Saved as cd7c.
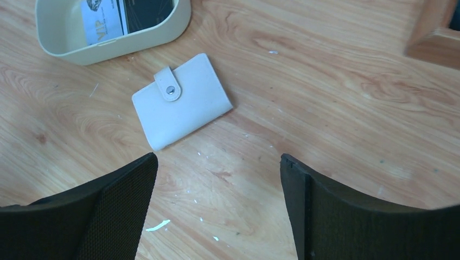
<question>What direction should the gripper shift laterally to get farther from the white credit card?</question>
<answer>right</answer>
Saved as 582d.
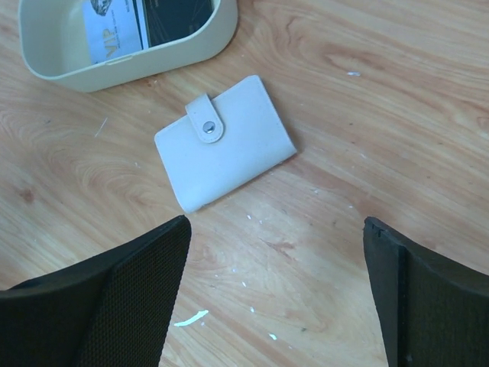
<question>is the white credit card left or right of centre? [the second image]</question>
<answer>left</answer>
